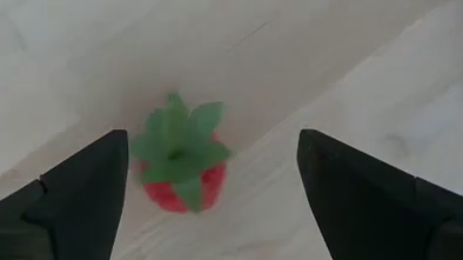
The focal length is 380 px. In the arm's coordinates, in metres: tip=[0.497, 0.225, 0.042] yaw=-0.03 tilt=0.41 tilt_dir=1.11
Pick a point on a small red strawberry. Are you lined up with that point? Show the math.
Small red strawberry: pixel (181, 166)
Going straight down, the gripper lands at: (195, 137)
Error right in the picture ~ -0.006 m
Error up in the picture ~ -0.010 m
Picture right, in the arm's axes = (cos(yaw), sin(yaw)) = (cos(-0.03), sin(-0.03)) = (1.000, -0.030)
Picture up, in the arm's axes = (-sin(yaw), cos(yaw)) = (0.030, 1.000)
Move = error right * picture right + error up * picture up = -0.006 * (1.000, -0.030) + (-0.010) * (0.030, 1.000) = (-0.006, -0.010) m
Goal = tip + move = (0.497, 0.225) + (-0.006, -0.010) = (0.491, 0.215) m
Distance to move = sqrt((-0.006)**2 + (-0.010)**2) = 0.012 m
Lined up (within 0.02 m)? 0.012 < 0.02, so yes
